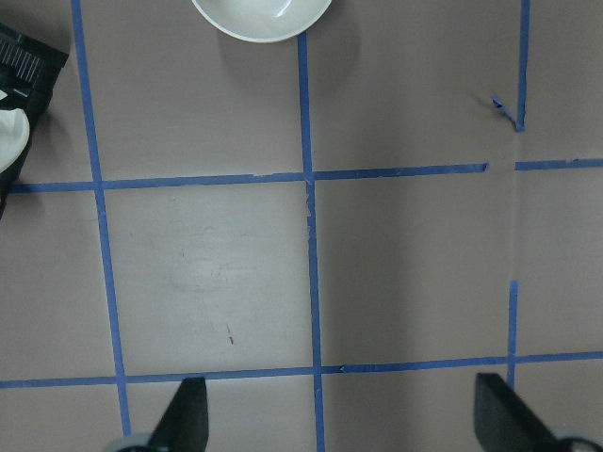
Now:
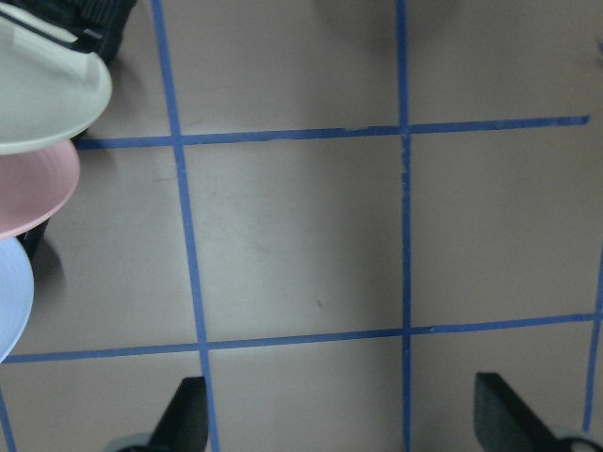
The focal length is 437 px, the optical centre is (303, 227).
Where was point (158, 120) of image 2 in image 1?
[82, 167]
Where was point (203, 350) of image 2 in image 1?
[120, 383]
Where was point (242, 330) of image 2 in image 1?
[159, 365]
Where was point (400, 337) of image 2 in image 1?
[311, 376]
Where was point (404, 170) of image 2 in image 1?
[310, 214]
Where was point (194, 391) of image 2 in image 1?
on the gripper
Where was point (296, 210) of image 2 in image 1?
[208, 250]
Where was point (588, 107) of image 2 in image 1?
[484, 156]
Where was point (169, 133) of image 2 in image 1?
[91, 178]
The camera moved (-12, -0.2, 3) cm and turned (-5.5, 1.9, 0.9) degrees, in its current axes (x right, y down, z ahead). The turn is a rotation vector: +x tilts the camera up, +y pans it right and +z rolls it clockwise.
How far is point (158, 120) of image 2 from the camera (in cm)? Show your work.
In image 1: (82, 167)
Lens distortion: small
Without the rotation = (82, 167) rotated by (5.5, -1.9, -0.9) degrees = (58, 126)
Shift in x = 58 − 158 = -100 px
Pixels from centre = 58 − 303 = -245 px
Depth = (focal length × move right − pixels from centre × move ahead) / shift = (437 × (-12) − (-245) × 3) / (-100) = (-5244 − (-735)) / (-100) = -4509 / (-100) = 45.1 cm
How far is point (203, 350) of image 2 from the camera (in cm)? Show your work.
In image 1: (120, 383)
Lens distortion: small
Without the rotation = (120, 383) rotated by (5.5, -1.9, -0.9) degrees = (111, 342)
Shift in x = 111 − 203 = -92 px
Pixels from centre = 111 − 303 = -192 px
Depth = (focal length × move right − pixels from centre × move ahead) / shift = (437 × (-12) − (-192) × 3) / (-92) = (-5244 − (-576)) / (-92) = -4668 / (-92) = 50.7 cm
